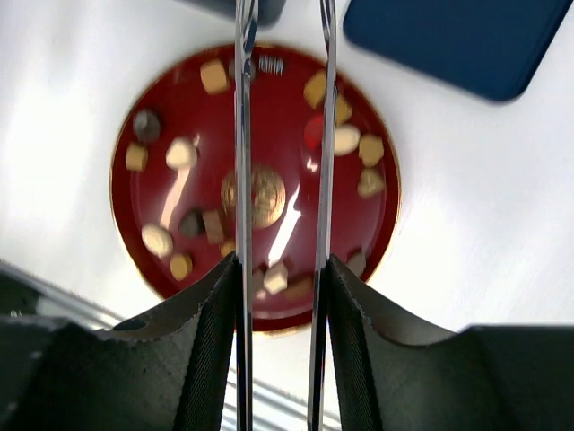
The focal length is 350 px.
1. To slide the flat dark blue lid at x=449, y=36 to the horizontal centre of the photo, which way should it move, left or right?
left
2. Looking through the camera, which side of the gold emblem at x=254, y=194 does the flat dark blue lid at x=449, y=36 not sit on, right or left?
left
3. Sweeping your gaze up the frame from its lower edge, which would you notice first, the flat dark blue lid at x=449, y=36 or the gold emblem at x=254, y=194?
the gold emblem
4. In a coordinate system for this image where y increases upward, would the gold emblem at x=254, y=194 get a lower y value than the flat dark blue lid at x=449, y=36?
yes
